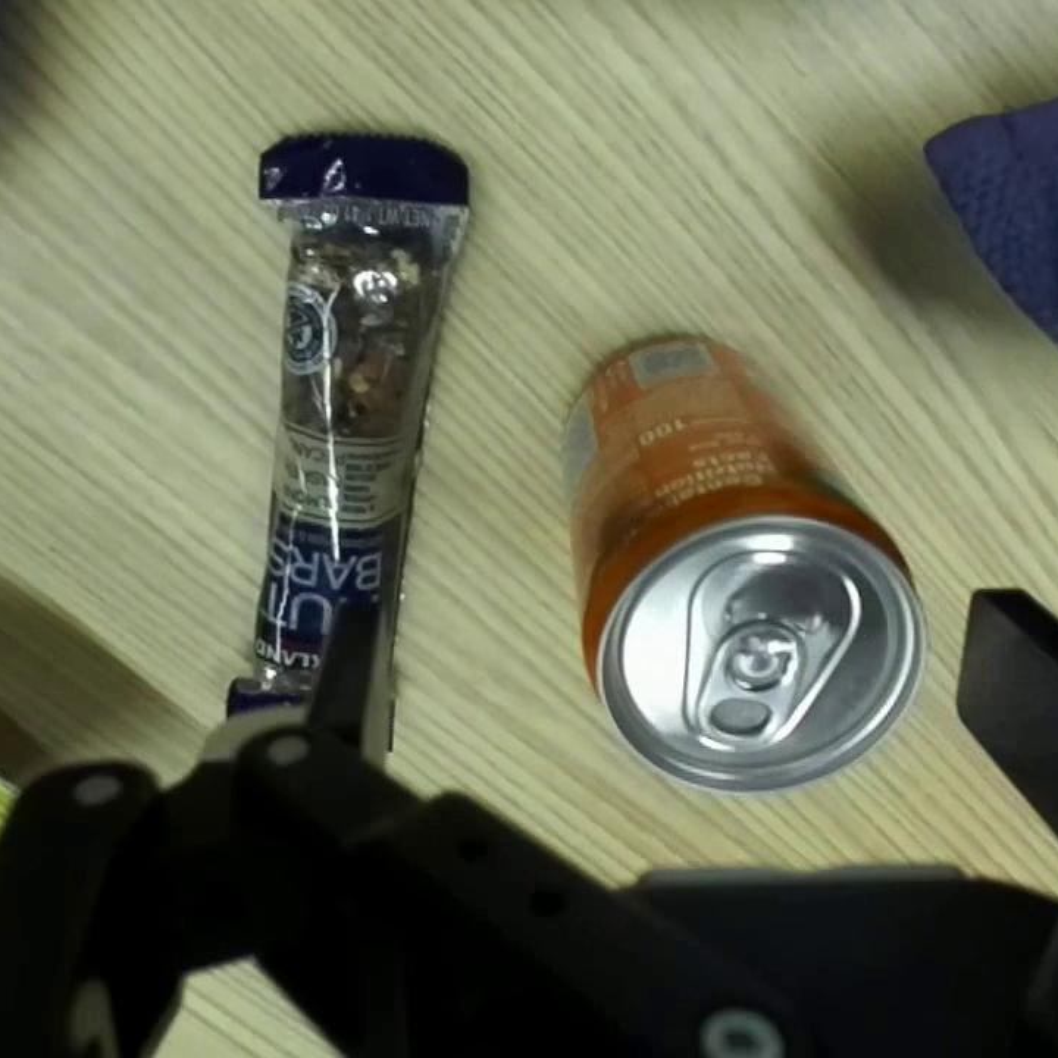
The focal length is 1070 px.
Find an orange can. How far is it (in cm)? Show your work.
Location: (754, 637)
Edge pixels: (590, 675), (828, 479)
Size in pixels = √((828 - 590)² + (675 - 479)²) = 308 px
Real size ≈ 5.1 cm
Distance = focal length · real size / size in pixels = 1070 · 5.1 / 308 = 17.7 cm
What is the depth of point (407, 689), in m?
0.304
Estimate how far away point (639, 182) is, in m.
0.246
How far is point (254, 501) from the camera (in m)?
0.281
